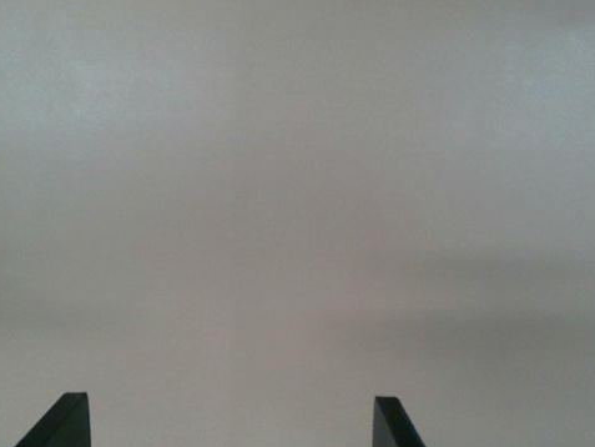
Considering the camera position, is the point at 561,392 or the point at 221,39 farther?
the point at 561,392

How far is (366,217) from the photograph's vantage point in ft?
1.826

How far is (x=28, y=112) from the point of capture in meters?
0.533

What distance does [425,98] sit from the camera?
537mm

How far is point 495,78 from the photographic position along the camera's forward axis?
1.755 feet

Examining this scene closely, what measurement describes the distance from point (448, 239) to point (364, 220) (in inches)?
3.86

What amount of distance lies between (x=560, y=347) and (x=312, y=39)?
1.503ft

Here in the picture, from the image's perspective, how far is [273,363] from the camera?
22.94 inches

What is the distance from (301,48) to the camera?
52.7 centimetres

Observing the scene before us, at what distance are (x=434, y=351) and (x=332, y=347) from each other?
0.122 meters

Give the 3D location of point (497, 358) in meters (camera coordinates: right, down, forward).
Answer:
(0.237, 0.162, 0.585)

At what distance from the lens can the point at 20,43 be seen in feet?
1.708

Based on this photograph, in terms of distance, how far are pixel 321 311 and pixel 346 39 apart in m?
0.307

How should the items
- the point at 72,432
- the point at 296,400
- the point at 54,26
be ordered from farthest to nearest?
the point at 296,400
the point at 54,26
the point at 72,432

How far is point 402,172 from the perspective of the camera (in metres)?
0.549

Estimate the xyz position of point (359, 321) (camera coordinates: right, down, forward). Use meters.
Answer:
(0.073, 0.116, 0.576)

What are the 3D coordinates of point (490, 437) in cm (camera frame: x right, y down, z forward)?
(23.8, 26.4, 60.1)

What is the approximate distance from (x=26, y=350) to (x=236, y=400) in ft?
0.882

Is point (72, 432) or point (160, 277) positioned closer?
point (72, 432)

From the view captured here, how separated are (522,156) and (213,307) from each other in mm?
390

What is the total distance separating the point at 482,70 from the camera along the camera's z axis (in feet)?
1.750

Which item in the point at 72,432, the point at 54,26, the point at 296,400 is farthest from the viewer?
the point at 296,400

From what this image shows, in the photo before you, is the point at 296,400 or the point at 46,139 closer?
the point at 46,139
